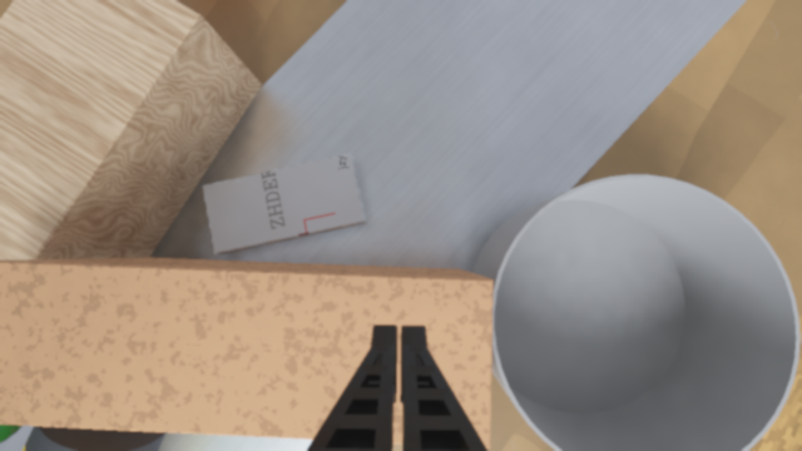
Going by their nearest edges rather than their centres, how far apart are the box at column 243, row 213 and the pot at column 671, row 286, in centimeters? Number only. 7.7
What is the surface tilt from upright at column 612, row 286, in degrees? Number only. 90
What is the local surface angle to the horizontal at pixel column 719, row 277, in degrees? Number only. 90
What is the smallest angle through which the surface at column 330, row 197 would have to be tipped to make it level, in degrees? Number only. 0
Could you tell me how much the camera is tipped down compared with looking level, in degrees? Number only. 85
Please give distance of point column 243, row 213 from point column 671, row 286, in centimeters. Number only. 28.2
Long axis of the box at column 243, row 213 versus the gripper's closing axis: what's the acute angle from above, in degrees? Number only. 13
